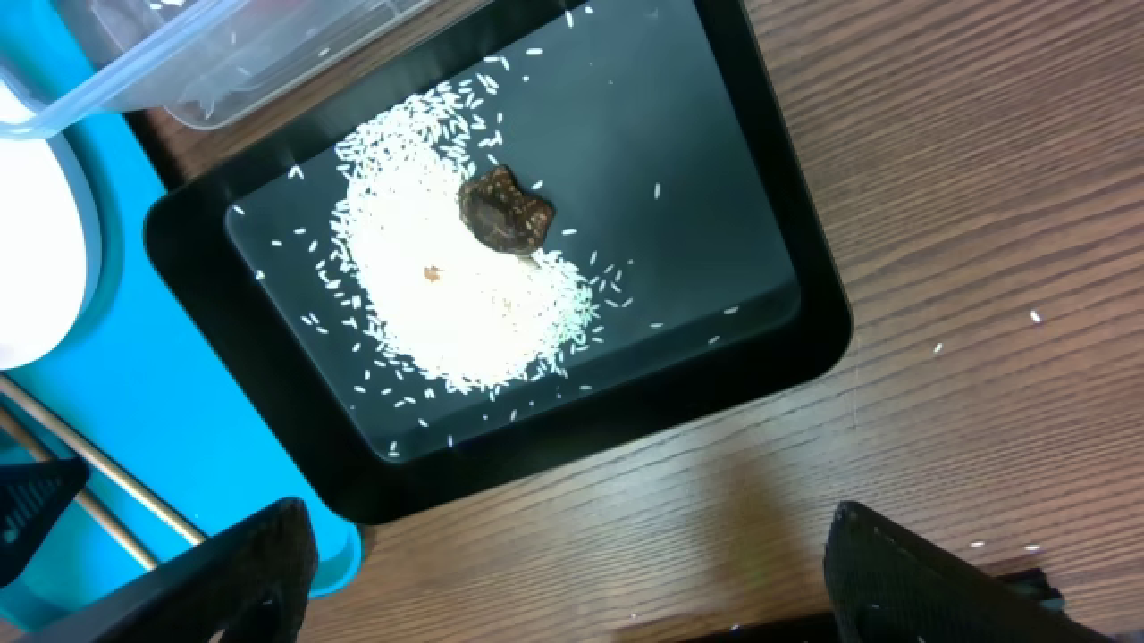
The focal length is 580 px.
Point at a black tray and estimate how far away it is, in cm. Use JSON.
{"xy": [637, 113], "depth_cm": 24.9}
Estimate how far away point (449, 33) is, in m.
0.215
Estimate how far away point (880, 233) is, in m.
0.257
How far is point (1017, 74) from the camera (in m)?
0.228
